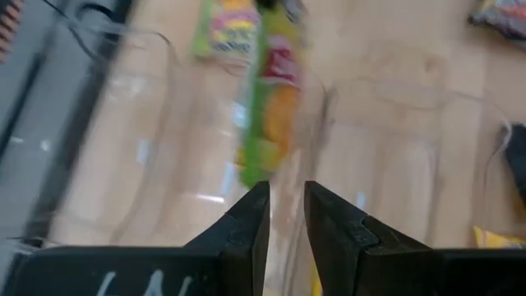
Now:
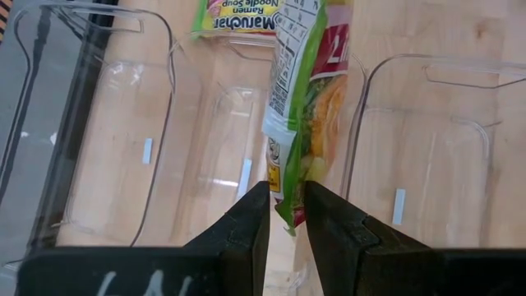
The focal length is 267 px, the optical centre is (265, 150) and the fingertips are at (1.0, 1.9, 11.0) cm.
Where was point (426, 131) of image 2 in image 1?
[381, 144]
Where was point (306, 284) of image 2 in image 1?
[290, 284]
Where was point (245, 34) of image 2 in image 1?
[235, 57]
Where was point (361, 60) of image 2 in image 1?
[324, 82]
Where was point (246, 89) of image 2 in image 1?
[233, 102]
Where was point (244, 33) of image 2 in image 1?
[235, 55]
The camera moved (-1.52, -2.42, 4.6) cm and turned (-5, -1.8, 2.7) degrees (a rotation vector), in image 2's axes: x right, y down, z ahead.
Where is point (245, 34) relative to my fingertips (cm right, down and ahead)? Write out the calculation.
In image 1: (235, 57)
Lens distortion: small
With the camera's turn undone = (235, 57) rotated by (5, 1.8, -2.7) degrees = (238, 32)
Shift in x = 238 − 245 = -7 px, too small to triangulate
Estimated depth ≈ 31.8 cm
Right of the camera = (x − centre x) × depth ÷ focal length = (245 − 265) × 31.8 ÷ 267 = -2.4 cm
Down from the camera = (y − centre y) × depth ÷ focal length = (34 − 150) × 31.8 ÷ 267 = -13.8 cm
Offset = (right, down, depth) − fingertips = (-2.4, -13.8, 31.8) − (1.0, 1.9, 11.0) = (-3.4, -15.7, 20.8) cm
Would closing now pinch that exact spot? no
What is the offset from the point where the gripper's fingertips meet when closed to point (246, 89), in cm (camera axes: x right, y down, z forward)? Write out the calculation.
In image 1: (233, 102)
Lens distortion: small
With the camera's turn undone = (233, 102) rotated by (5, 1.8, -2.7) degrees = (238, 79)
Shift in y = 79 − 89 = -10 px
Pixels from centre = 79 − 150 = -71 px
Depth = (focal length × move down − pixels from centre × move ahead) ÷ shift = (267 × (-2.42) − (-71) × 4.6) ÷ (-10) = (-646.14 − (-326.6)) ÷ (-10) = -319.54 ÷ (-10) = 32.0 cm
Right of the camera = (x − centre x) × depth ÷ focal length = (246 − 265) × 32.0 ÷ 267 = -2.3 cm
Down from the camera = (y − centre y) × depth ÷ focal length = (89 − 150) × 32.0 ÷ 267 = -7.3 cm
Offset = (right, down, depth) − fingertips = (-2.3, -7.3, 32.0) − (1.0, 1.9, 11.0) = (-3.3, -9.2, 21.0) cm
Would closing now pinch that exact spot? no
